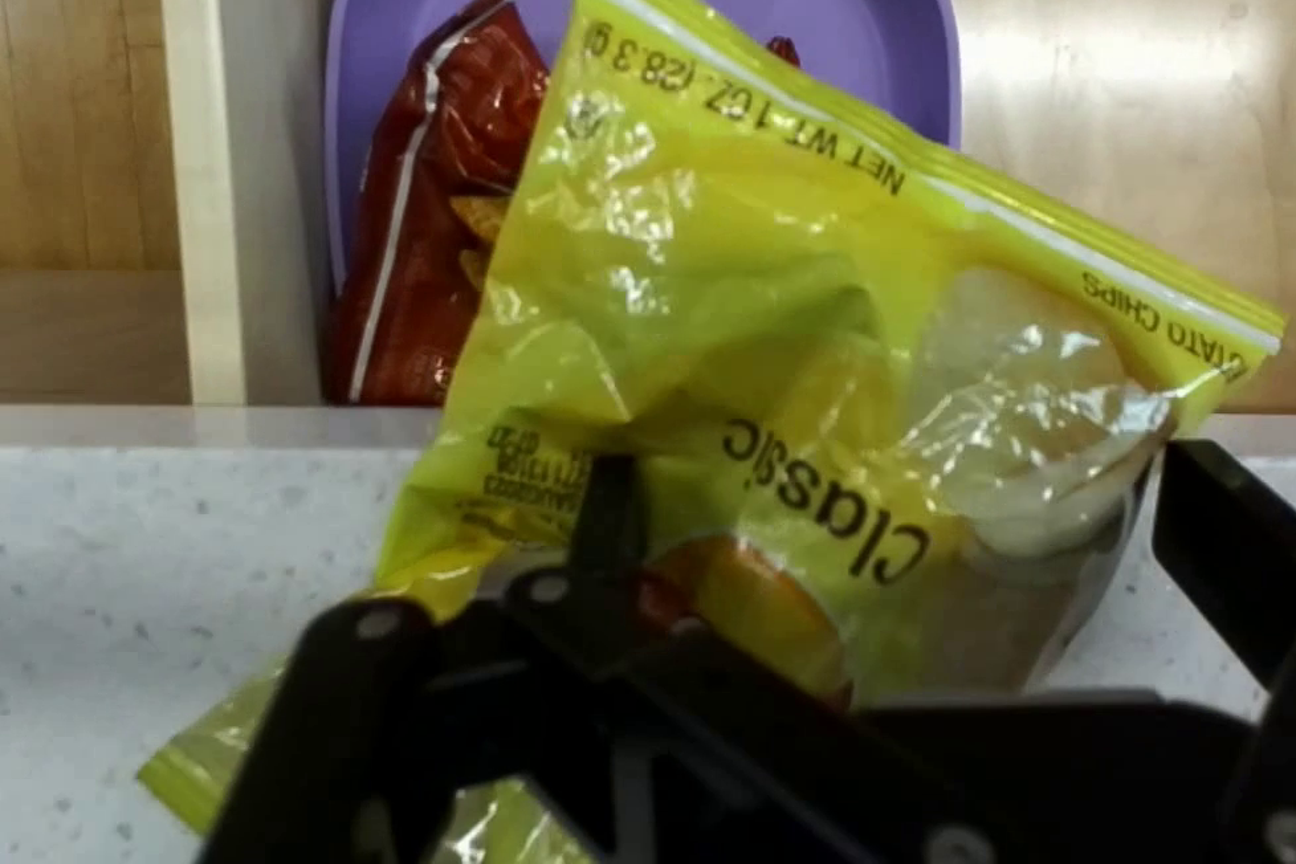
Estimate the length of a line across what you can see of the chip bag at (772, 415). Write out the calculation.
Physical size: about 10.8 cm
Edges: (492, 260), (1097, 595)
Size in pixels = sqrt((1097 - 492)^2 + (595 - 260)^2) = 692 px
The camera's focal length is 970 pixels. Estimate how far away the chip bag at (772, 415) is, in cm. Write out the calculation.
Depth = focal length * physical size / size in pixels = 970 * 10.8 / 692 = 15.1 cm
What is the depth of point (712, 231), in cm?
14.2
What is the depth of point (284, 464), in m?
0.168
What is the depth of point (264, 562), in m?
0.171
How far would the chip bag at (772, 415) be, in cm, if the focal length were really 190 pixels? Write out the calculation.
Depth = focal length * physical size / size in pixels = 190 * 10.8 / 692 = 3.0 cm
